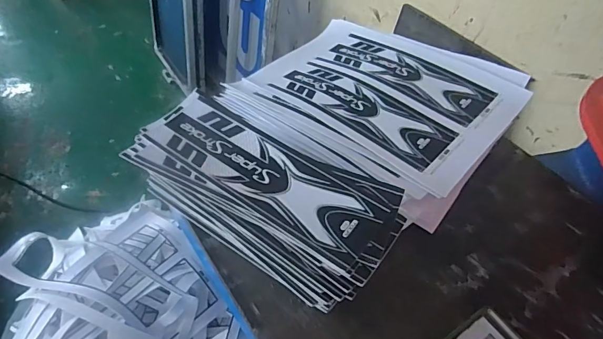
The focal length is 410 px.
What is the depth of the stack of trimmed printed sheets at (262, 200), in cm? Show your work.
Edge pixels: (155, 120), (373, 274)
Actual size ≈ 29.5 cm
Size in pixels = √((373 - 155)² + (274 - 120)²) = 267 px
Depth = focal length · actual size / size in pixels = 410 · 29.5 / 267 = 45.3 cm
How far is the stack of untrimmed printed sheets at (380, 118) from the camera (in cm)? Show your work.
Edge pixels: (254, 72), (457, 184)
Actual size ≈ 33.9 cm
Size in pixels = √((457 - 254)² + (184 - 72)²) = 232 px
Depth = focal length · actual size / size in pixels = 410 · 33.9 / 232 = 59.9 cm
